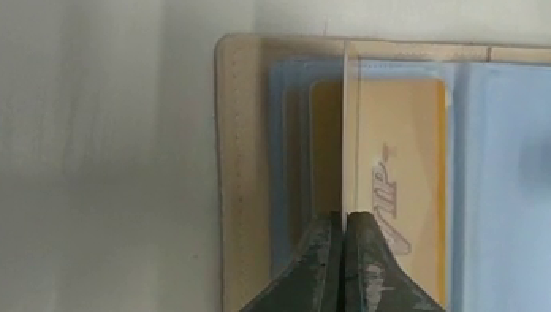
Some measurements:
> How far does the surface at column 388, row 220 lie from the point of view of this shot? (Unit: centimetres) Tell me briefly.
From the viewpoint of this photo, the surface at column 388, row 220 is 19.2 centimetres away.
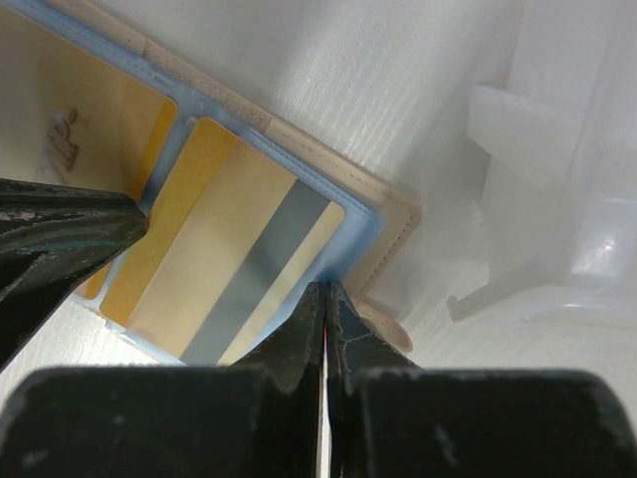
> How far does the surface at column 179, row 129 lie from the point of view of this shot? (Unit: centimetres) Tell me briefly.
From the viewpoint of this photo, the surface at column 179, row 129 is 13.7 centimetres away.
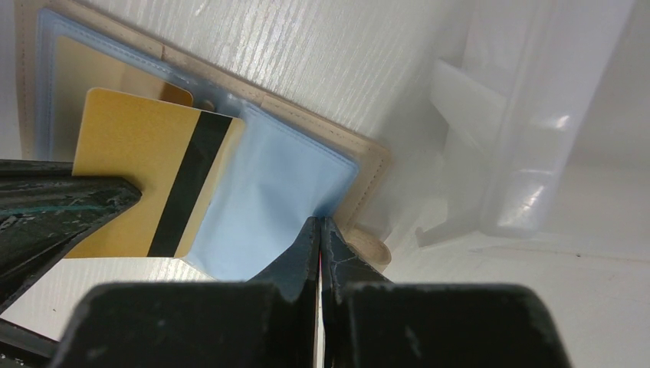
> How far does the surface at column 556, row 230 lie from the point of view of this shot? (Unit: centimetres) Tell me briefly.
From the viewpoint of this photo, the surface at column 556, row 230 is 14.3 centimetres away.
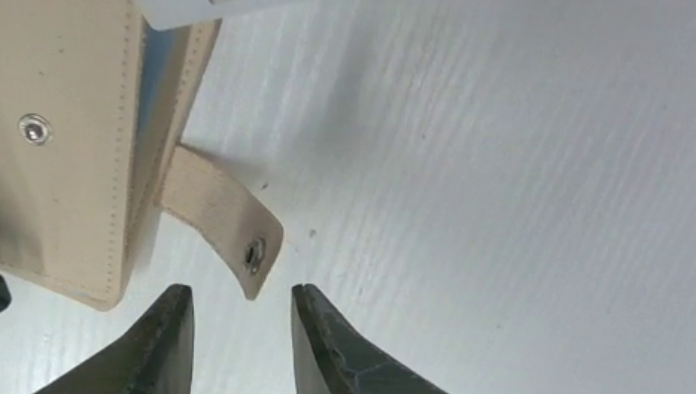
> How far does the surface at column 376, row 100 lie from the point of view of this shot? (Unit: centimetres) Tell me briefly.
From the viewpoint of this photo, the surface at column 376, row 100 is 18.5 centimetres away.
